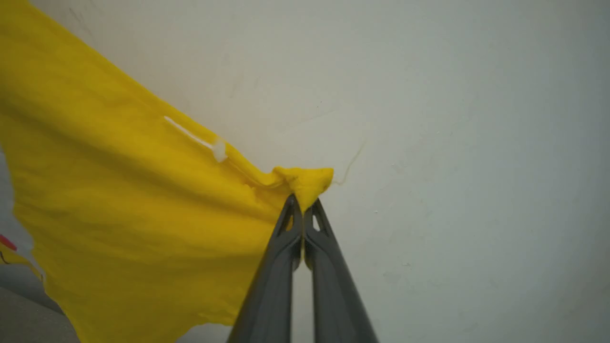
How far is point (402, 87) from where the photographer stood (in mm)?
223

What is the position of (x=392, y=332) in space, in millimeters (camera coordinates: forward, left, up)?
(311, -120, -218)

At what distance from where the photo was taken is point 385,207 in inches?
10.08

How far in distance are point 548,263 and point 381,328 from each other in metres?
0.220

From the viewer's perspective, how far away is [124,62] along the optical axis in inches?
8.76

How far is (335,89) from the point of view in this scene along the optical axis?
225 millimetres

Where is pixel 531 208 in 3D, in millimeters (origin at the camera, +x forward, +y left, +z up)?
(250, -252, -42)

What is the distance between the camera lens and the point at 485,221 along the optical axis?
0.841ft

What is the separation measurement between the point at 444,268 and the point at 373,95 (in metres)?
0.220

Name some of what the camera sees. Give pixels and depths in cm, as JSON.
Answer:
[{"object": "thin white strip", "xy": [193, 137], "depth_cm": 22.7}]

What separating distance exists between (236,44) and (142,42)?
0.299ft

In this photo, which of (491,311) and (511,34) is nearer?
(511,34)

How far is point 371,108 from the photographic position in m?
0.229

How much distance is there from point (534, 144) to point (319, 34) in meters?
0.247

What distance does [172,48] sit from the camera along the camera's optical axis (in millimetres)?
219

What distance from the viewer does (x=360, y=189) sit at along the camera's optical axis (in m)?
0.252

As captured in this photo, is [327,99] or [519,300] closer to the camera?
[327,99]

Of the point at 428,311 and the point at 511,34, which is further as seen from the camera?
the point at 428,311
